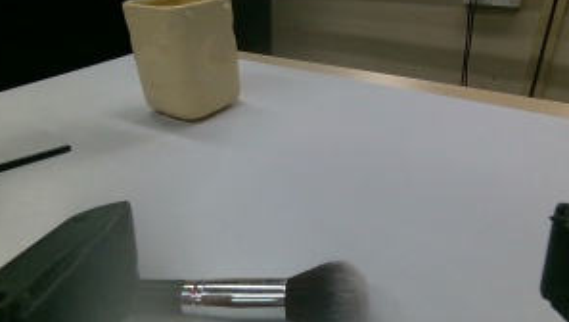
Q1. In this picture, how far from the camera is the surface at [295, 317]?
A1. around 18.6 cm

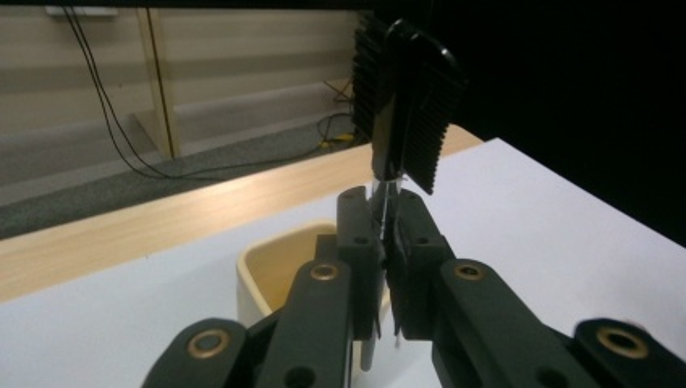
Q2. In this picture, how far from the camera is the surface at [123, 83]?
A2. around 118.6 cm

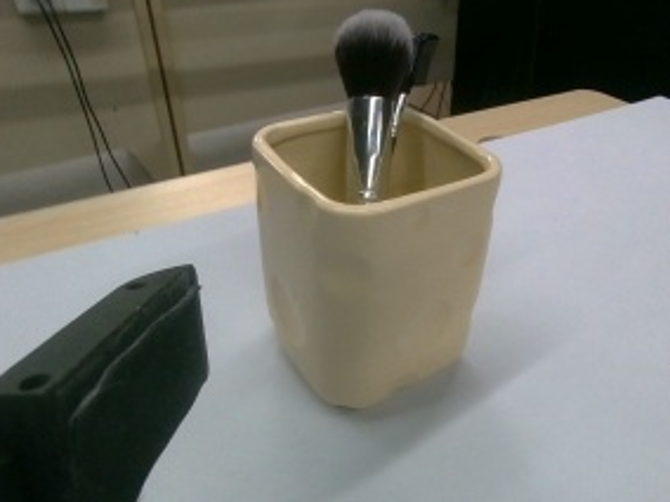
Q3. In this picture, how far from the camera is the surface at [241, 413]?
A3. around 23.3 cm

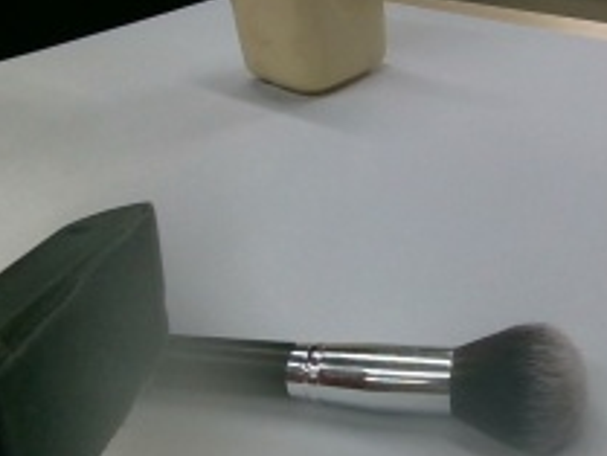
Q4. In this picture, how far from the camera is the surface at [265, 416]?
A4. around 20.7 cm

